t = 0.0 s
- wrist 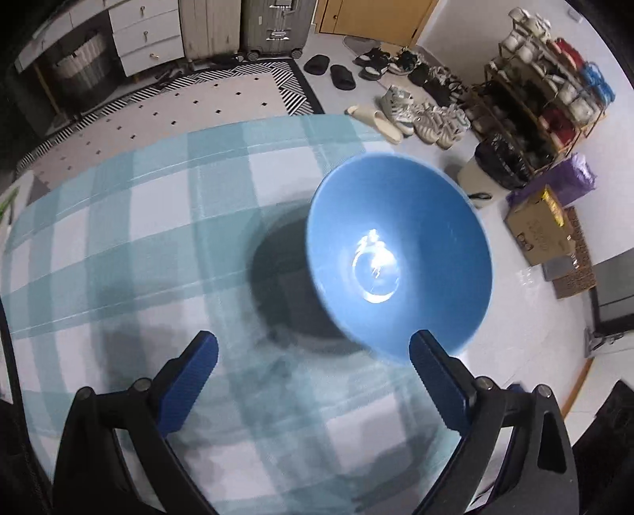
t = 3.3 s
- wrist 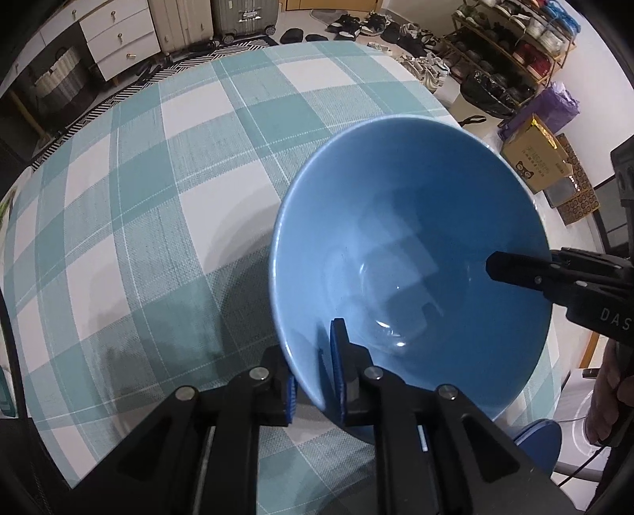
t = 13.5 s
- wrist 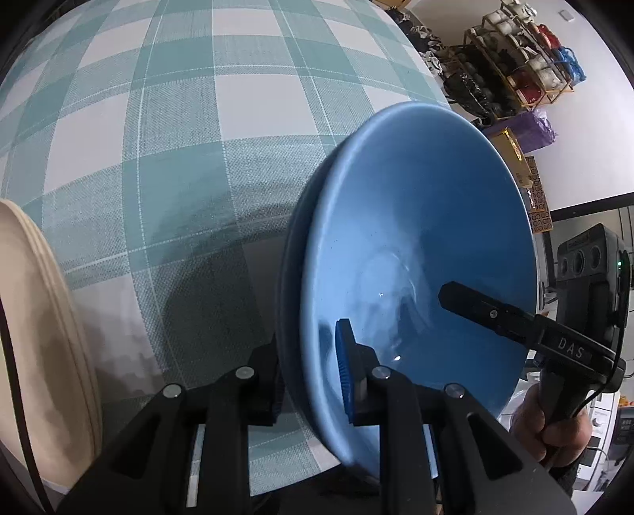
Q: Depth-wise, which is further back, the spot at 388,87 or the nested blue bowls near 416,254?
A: The spot at 388,87.
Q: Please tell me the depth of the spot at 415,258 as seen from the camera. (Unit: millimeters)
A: 164 mm.
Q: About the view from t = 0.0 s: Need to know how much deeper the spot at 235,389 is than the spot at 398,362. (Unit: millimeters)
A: 55 mm.
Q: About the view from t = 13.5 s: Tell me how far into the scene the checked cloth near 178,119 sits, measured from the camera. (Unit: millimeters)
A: 131 mm.
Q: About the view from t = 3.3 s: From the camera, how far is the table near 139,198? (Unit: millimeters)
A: 171 mm.
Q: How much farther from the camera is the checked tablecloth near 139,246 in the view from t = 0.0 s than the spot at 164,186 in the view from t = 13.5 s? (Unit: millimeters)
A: 80 mm.
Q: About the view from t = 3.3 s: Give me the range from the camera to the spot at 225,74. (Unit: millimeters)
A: 219 mm.
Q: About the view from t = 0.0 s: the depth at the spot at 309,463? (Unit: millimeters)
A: 180 mm.
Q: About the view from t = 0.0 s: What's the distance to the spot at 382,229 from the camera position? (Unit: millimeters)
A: 231 mm.
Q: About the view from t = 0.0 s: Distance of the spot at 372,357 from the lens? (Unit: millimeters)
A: 221 mm.
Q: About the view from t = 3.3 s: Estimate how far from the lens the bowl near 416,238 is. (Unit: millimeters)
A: 164 mm.
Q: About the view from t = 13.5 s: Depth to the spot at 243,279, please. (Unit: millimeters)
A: 143 mm.
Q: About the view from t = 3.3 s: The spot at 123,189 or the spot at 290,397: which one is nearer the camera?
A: The spot at 290,397.
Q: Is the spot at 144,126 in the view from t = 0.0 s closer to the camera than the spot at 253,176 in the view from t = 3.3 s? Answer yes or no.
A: No.
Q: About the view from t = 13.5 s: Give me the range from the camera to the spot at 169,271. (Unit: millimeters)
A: 125 mm.
